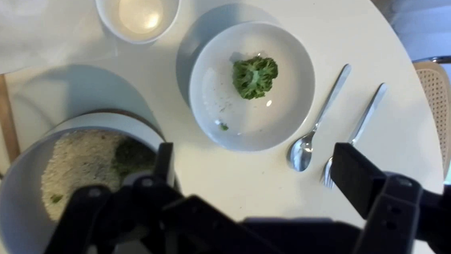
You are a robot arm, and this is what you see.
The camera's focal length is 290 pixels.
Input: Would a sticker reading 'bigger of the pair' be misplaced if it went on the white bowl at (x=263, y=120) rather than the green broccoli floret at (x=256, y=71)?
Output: no
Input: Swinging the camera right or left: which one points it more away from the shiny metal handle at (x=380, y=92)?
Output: left
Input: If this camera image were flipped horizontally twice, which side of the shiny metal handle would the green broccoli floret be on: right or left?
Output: left
